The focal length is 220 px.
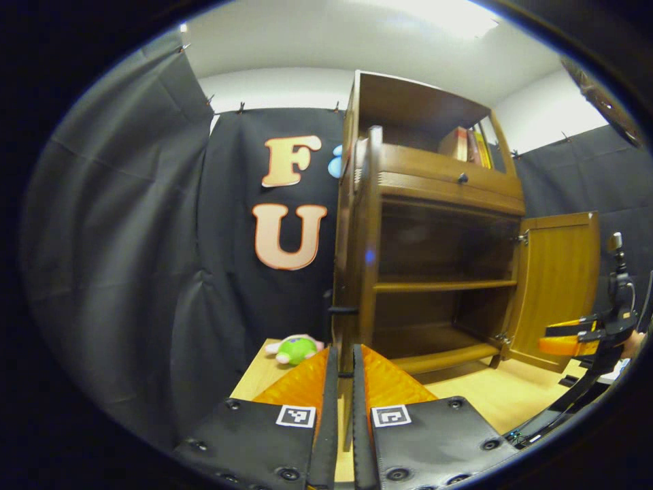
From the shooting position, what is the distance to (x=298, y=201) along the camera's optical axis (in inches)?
37.24

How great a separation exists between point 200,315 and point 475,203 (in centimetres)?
112.3

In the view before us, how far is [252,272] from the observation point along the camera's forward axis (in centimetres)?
97.8

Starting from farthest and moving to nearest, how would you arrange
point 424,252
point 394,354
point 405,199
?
point 424,252
point 394,354
point 405,199

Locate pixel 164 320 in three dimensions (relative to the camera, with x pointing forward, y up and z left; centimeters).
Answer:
(60.4, -31.6, 62.1)

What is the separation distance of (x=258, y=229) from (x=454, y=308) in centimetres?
100.8

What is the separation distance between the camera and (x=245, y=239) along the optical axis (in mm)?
975

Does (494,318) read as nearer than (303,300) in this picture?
Yes

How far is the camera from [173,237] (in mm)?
727

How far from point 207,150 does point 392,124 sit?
94.2 cm

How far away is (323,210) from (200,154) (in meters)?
0.722

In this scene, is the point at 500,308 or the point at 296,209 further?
the point at 296,209

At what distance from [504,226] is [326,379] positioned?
0.797 meters

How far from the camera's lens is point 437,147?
862 mm

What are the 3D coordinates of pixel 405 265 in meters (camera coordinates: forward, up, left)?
(0.834, -0.092, -0.317)

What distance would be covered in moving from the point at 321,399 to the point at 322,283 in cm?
89.6

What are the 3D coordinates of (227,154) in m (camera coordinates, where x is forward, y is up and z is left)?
(0.960, 0.530, 0.521)

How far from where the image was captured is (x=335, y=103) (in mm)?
1057

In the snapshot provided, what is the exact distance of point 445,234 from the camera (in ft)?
2.765

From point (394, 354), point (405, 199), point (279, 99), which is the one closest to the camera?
point (405, 199)

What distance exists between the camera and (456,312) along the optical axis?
844mm

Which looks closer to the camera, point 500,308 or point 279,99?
point 500,308

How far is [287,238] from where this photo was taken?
941 mm
